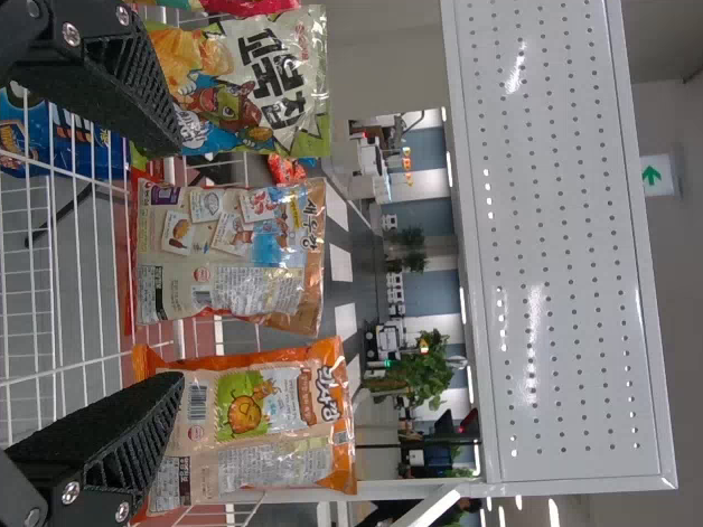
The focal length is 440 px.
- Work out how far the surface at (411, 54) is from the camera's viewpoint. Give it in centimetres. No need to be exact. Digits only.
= 183
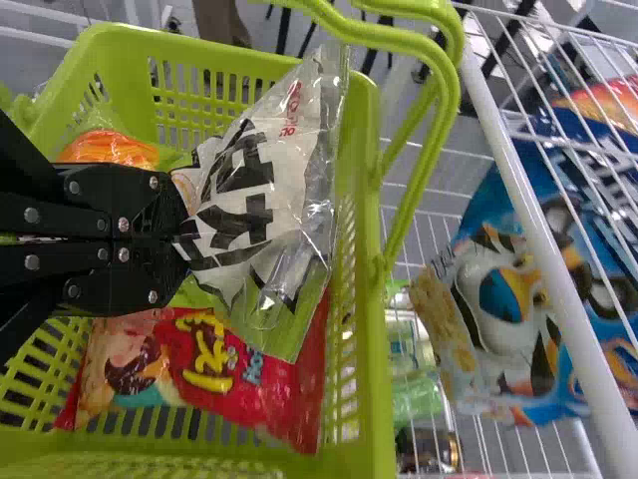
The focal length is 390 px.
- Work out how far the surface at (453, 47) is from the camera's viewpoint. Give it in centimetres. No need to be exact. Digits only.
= 17
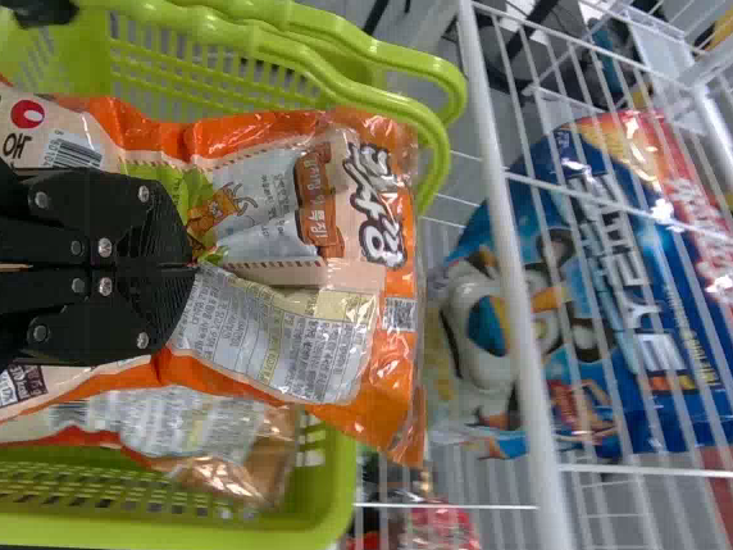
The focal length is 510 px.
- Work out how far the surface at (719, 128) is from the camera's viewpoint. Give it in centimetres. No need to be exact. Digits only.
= 42
